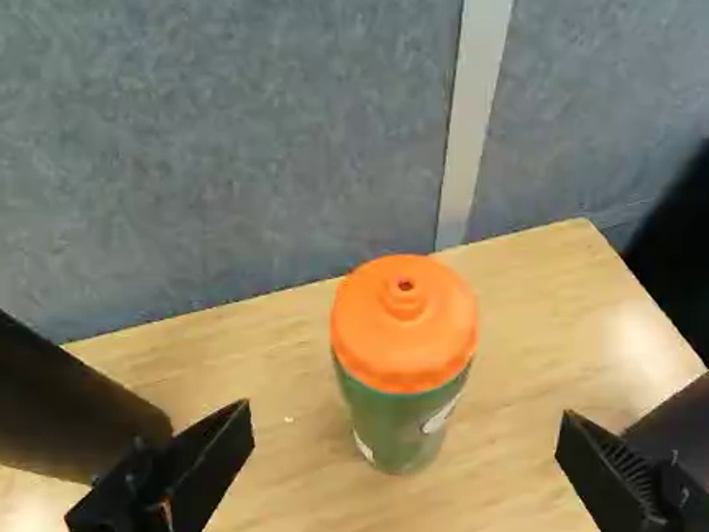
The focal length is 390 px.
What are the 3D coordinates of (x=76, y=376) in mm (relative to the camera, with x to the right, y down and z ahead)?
(-173, 71, 257)

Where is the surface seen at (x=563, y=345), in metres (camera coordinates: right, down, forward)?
(0.215, 0.081, 0.372)

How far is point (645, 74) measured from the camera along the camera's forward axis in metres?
0.391

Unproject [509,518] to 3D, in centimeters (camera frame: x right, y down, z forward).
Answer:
(12.5, 20.4, 27.7)

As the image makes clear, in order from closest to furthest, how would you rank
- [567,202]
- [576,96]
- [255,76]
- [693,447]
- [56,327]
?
[693,447] < [255,76] < [576,96] < [56,327] < [567,202]

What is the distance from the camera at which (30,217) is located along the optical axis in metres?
0.350

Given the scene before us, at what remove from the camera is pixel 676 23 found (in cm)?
35.8

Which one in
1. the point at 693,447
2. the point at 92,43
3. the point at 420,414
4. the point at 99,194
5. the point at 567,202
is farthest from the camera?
the point at 567,202

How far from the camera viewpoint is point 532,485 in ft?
0.953

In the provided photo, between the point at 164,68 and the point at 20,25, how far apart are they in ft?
0.244

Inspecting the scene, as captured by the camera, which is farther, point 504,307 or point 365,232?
point 365,232

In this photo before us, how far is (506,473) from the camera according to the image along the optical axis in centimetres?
29.9

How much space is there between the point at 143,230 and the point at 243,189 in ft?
0.320

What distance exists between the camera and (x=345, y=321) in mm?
174

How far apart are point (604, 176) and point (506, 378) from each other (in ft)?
1.035

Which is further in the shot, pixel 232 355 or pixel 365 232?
pixel 365 232

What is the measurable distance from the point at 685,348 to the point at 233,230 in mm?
477

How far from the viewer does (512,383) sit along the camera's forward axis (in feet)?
1.152

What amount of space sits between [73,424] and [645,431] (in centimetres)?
40.0

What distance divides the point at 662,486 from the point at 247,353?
0.362 meters

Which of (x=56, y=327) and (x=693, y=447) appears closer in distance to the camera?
(x=693, y=447)

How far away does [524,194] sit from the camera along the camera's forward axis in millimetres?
478

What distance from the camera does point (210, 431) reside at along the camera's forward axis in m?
0.150
